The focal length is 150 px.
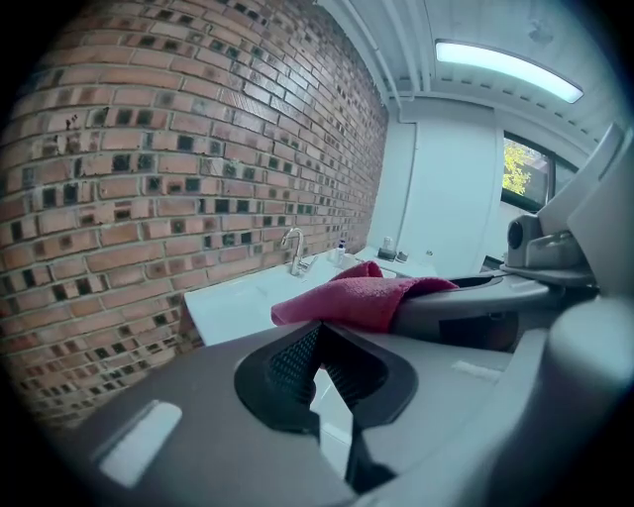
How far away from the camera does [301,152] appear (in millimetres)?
612

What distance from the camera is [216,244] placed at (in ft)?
1.476

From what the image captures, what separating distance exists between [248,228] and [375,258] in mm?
1156

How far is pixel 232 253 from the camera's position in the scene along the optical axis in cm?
51.0

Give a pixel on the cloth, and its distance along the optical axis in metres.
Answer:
(348, 297), 0.100 metres

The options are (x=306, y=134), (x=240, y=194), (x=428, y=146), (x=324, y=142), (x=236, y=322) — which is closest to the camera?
(x=236, y=322)

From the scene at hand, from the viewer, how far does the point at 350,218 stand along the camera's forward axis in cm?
124.9

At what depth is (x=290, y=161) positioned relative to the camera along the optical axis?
58.6 cm

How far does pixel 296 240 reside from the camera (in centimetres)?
78.5

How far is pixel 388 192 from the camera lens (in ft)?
5.256

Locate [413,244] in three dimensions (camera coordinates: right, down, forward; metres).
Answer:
(1.087, -0.079, 1.538)

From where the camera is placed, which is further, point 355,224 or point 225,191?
point 355,224

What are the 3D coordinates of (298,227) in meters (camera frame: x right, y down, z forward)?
(-0.102, -0.124, 0.765)

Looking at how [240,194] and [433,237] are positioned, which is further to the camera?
[433,237]

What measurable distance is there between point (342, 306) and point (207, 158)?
0.518m

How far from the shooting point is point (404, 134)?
1.352 meters

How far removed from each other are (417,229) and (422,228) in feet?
0.185

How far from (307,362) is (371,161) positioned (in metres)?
1.626
